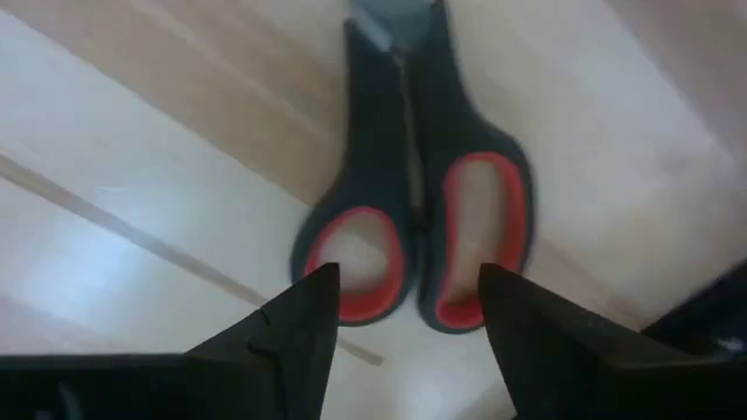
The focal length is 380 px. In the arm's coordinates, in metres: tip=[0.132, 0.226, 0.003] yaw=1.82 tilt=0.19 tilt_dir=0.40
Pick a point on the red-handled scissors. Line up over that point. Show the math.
Red-handled scissors: pixel (409, 235)
Going straight down, the gripper lands at: (406, 248)
Error right in the picture ≈ 0.000 m
Error up in the picture ≈ 0.005 m
Picture right, in the arm's axes = (cos(yaw), sin(yaw)) = (cos(1.82), sin(1.82)) = (-0.247, 0.969)
Picture up, in the arm's axes = (-sin(yaw), cos(yaw)) = (-0.969, -0.247)
Move = error right × picture right + error up × picture up = 0.000 × (-0.247, 0.969) + 0.005 × (-0.969, -0.247) = (-0.005, -0.001) m
Goal = tip + move = (0.132, 0.226) + (-0.005, -0.001) = (0.127, 0.225) m
Distance to move = √((-0.005)² + (-0.001)²) = 0.005 m
Already lined up (within 0.02 m)? 0.005 < 0.02, so yes
